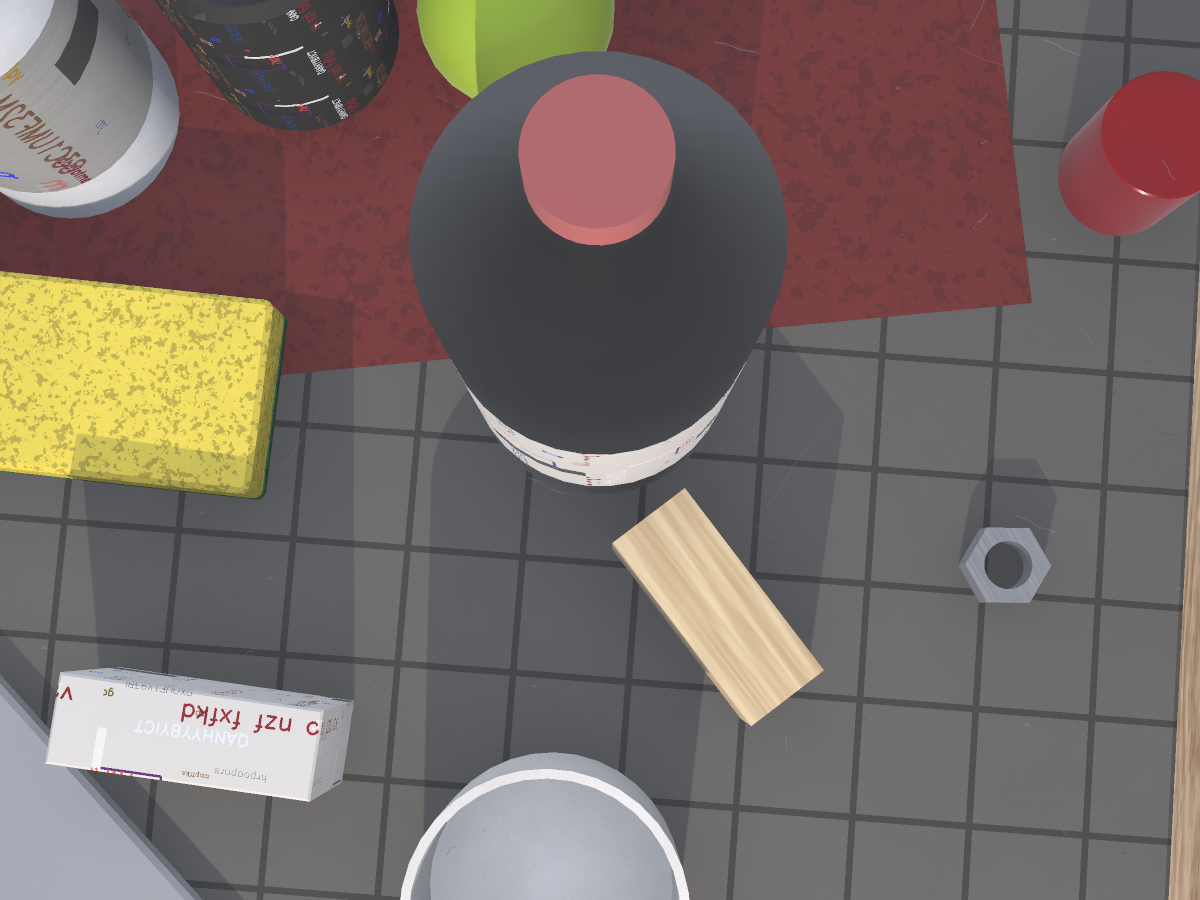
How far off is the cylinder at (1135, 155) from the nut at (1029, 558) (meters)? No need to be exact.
0.14 meters.
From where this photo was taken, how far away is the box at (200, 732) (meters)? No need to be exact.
0.58 meters.
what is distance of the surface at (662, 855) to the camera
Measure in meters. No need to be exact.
0.65 meters.
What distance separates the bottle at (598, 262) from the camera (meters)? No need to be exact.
0.38 meters.
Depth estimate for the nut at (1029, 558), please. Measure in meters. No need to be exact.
0.65 meters.
